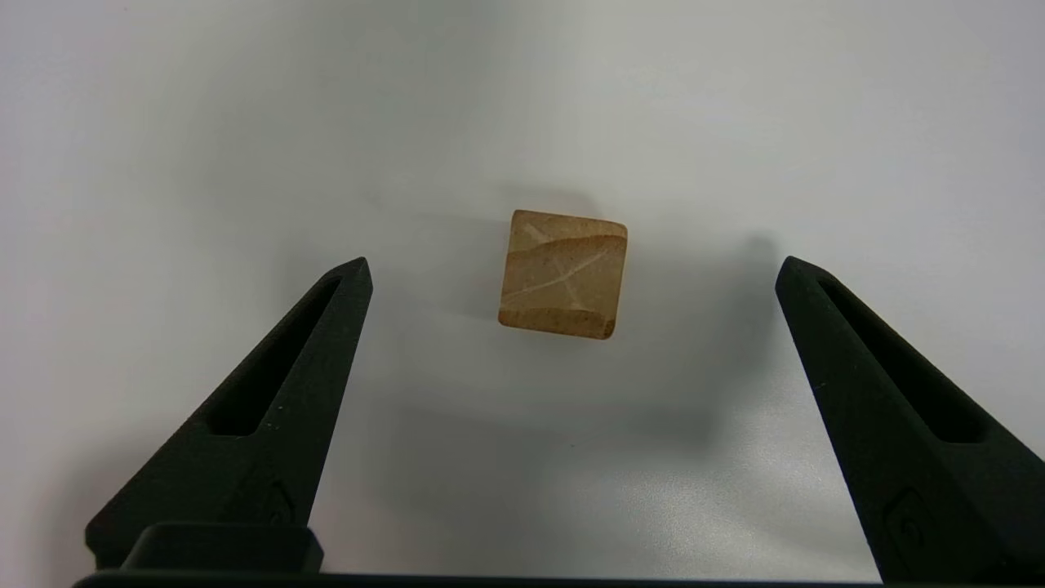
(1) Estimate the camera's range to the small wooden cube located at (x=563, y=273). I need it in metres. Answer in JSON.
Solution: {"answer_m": 0.11}
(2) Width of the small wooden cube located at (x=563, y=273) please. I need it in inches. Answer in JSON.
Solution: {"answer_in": 1}
